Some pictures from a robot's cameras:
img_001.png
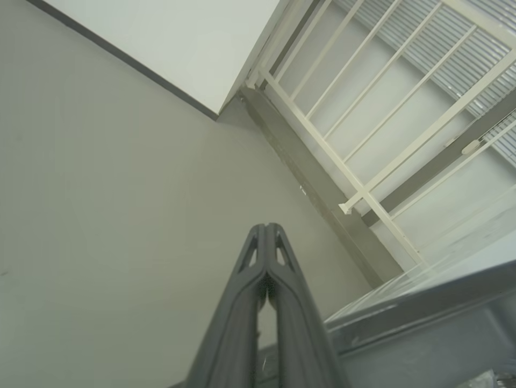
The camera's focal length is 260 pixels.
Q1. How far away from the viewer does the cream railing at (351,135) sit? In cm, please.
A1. 121.8 cm.

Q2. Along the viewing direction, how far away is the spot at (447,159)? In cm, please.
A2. 101.9 cm.

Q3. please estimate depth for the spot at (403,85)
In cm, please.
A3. 104.9 cm.

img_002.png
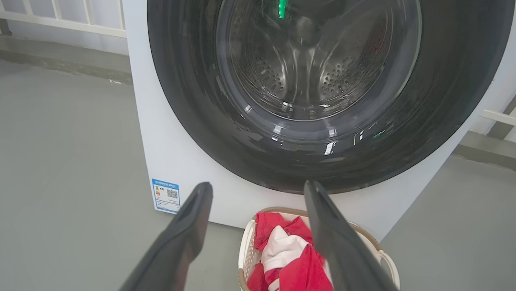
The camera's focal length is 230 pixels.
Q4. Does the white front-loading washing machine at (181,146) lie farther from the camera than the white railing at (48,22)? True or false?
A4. False.

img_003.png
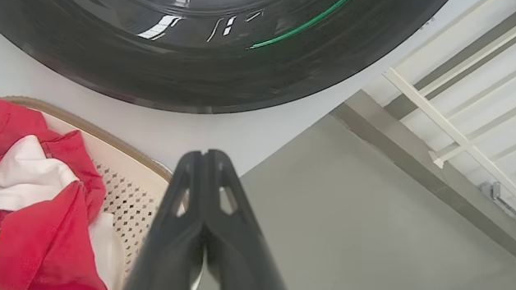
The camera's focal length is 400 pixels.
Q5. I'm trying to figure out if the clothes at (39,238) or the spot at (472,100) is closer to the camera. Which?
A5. The clothes at (39,238).

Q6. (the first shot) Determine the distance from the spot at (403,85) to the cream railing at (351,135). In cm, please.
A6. 28.2 cm.

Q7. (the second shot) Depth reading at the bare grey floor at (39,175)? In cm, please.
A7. 62.3 cm.

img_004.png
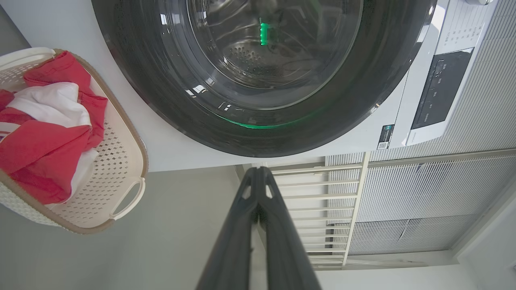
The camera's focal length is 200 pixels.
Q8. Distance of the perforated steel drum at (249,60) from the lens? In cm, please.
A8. 40.4 cm.

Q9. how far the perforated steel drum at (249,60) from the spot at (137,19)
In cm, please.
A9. 20.9 cm.

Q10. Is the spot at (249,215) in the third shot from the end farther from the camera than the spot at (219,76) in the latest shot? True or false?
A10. True.

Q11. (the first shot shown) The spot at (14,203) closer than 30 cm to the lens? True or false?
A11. False.

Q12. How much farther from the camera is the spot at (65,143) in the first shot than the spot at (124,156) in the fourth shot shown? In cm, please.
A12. 28.2 cm.

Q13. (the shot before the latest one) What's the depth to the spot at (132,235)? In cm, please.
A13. 59.1 cm.

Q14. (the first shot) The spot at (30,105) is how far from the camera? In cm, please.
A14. 77.6 cm.

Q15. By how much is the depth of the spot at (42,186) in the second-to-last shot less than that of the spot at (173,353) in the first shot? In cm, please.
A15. 16.6 cm.

